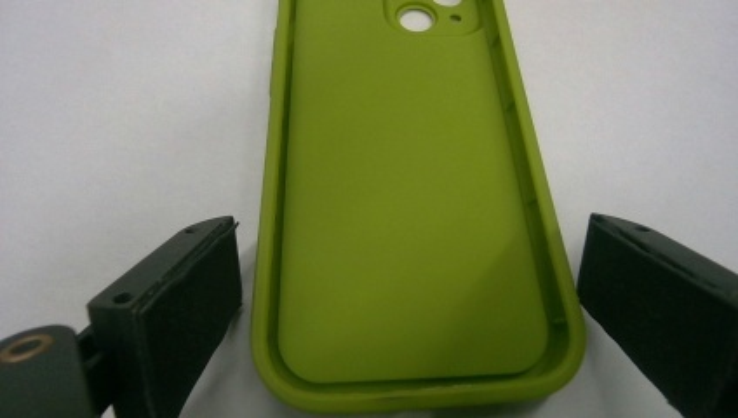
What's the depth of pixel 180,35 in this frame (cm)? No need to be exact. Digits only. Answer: 13
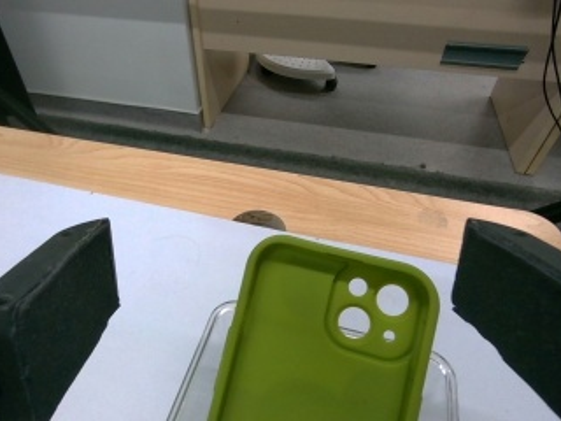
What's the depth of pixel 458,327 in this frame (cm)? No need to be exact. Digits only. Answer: 25
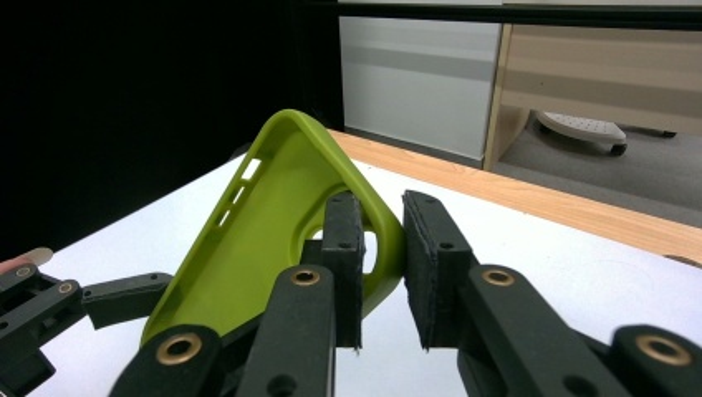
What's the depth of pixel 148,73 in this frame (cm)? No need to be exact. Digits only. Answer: 106
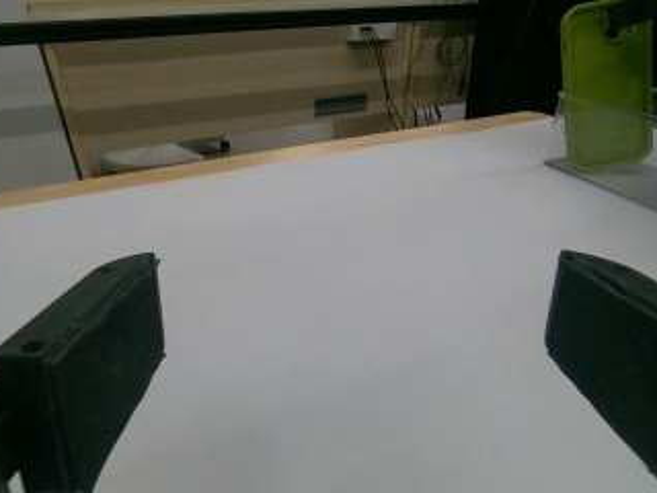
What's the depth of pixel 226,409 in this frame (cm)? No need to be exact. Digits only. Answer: 21
